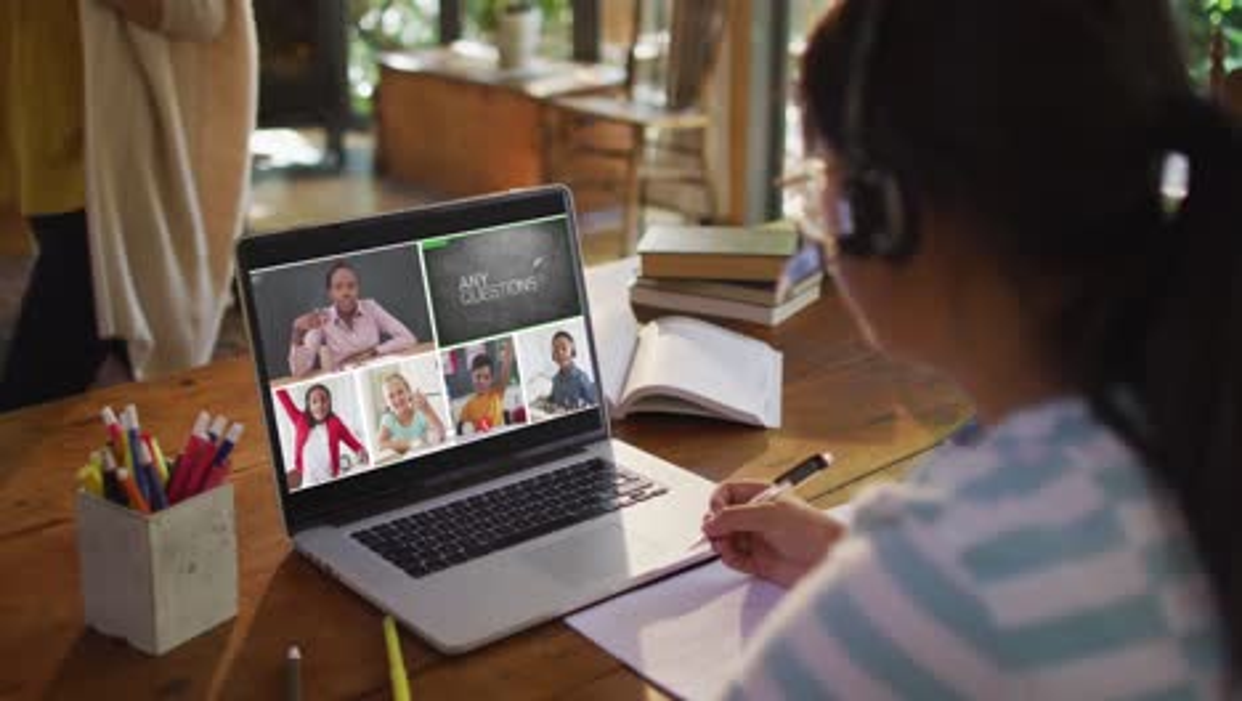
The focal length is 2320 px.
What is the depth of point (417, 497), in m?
1.94
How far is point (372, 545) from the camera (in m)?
1.87
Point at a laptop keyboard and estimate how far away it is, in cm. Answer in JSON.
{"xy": [505, 516], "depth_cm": 191.5}
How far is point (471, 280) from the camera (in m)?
1.98
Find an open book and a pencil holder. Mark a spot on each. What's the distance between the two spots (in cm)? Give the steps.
Open book: at (678, 359), depth ~ 222.2 cm
Pencil holder: at (157, 569), depth ~ 170.7 cm
Gap in the image plane ~ 42.4 cm
Depth gap = 222.2 - 170.7 = 51.5 cm
Straight-line distance = sqrt(gap in the image plane**2 + depth gap**2) = sqrt(42.4**2 + 51.5**2) = 66.7 cm
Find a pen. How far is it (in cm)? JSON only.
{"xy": [786, 481], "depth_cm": 197.3}
